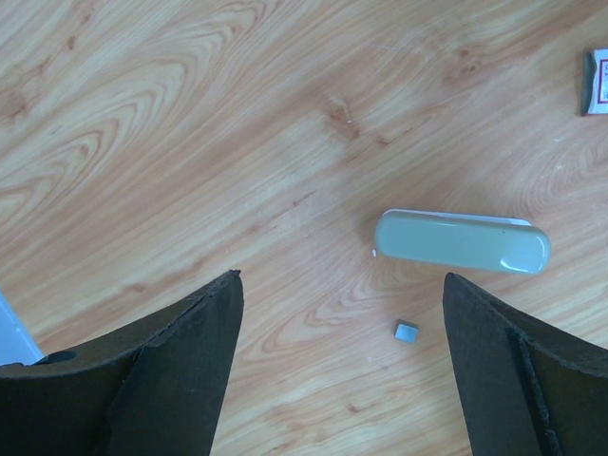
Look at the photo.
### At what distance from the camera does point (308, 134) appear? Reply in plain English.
11.6 inches from the camera.

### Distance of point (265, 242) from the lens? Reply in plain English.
It's roughly 12.4 inches from the lens.

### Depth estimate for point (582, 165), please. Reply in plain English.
I'd estimate 10.1 inches.

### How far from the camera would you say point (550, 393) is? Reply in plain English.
2.7 inches or so.

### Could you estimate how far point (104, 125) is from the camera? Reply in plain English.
I'd estimate 12.9 inches.

